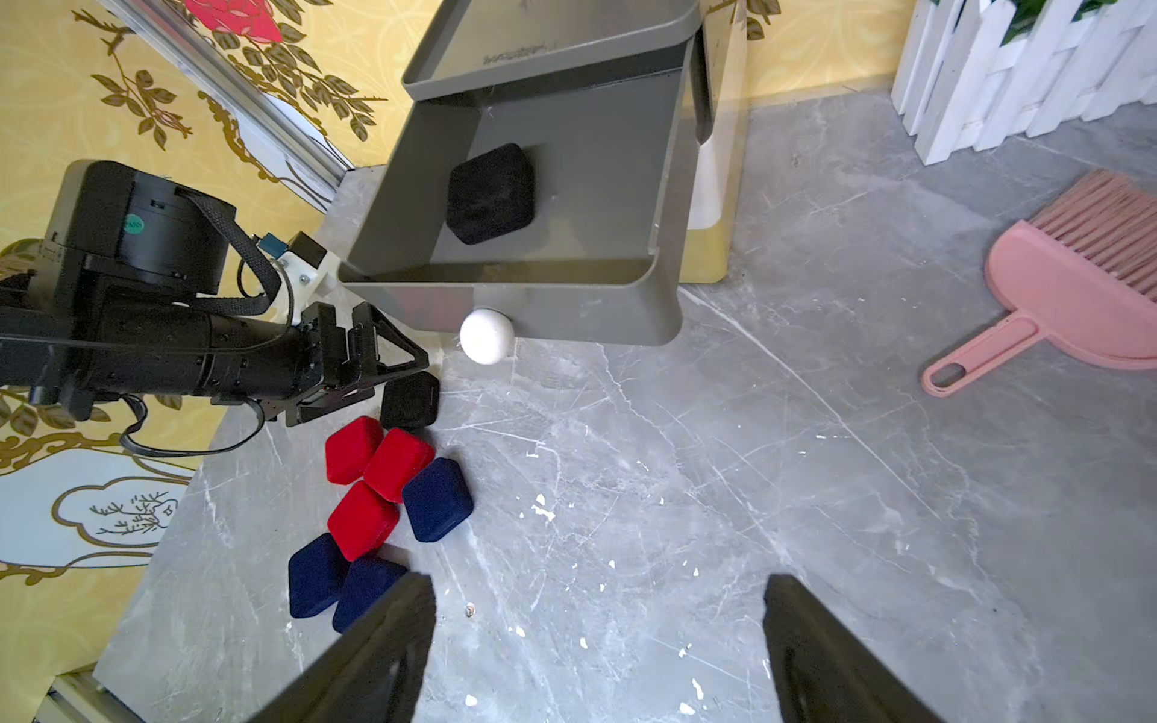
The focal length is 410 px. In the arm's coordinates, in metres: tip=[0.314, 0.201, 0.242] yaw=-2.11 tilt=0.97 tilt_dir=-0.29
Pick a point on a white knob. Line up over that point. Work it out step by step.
White knob: pixel (488, 329)
Going straight down, the gripper lands at: (703, 587)
Gap right in the image ≈ -0.079 m
Gap up in the image ≈ 0.114 m
Image right, in the arm's axes = (cos(yaw), sin(yaw)) = (cos(-2.11), sin(-2.11)) = (-0.513, -0.858)
Image up, in the arm's axes = (-sin(yaw), cos(yaw)) = (0.858, -0.513)
Move = gap right × image right + gap up × image up = -0.079 × (-0.513, -0.858) + 0.114 × (0.858, -0.513) = (0.138, 0.009) m
New position = tip + move = (0.314, 0.201) + (0.138, 0.009) = (0.452, 0.210) m
Length of the move = √(0.138² + 0.009²) = 0.138 m
Lined up to begin with (within 0.02 m)? 0.138 ≥ 0.02, so no
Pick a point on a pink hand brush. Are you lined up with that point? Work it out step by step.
Pink hand brush: pixel (1070, 269)
Going straight down, the gripper lands at: (703, 587)
Gap right in the image ≈ 0.274 m
Gap up in the image ≈ 0.189 m
Image right, in the arm's axes = (cos(yaw), sin(yaw)) = (cos(-2.11), sin(-2.11)) = (-0.513, -0.858)
Image up, in the arm's axes = (-sin(yaw), cos(yaw)) = (0.858, -0.513)
Move = gap right × image right + gap up × image up = 0.274 × (-0.513, -0.858) + 0.189 × (0.858, -0.513) = (0.022, -0.332) m
New position = tip + move = (0.314, 0.201) + (0.022, -0.332) = (0.336, -0.131) m
Length of the move = √(0.022² + (-0.332)²) = 0.333 m
Lined up (within 0.02 m)? 0.333 ≥ 0.02, so no
